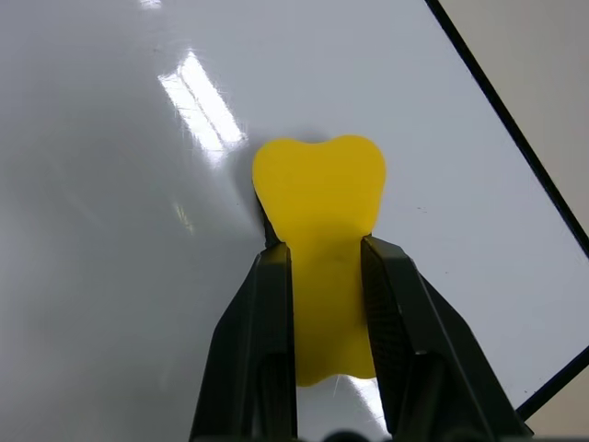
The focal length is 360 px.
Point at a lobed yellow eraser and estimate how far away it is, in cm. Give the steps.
Position in the image: (319, 197)
Edges: (317, 142), (330, 377)
Span in the image = √((330 − 317)² + (377 − 142)²) = 235 px
Real span ≈ 6.2 cm
Depth = focal length × real span / span in the image = 360 × 6.2 / 235 = 9.5 cm
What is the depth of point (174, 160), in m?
0.110
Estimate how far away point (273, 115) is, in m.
0.115
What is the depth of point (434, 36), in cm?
12.6
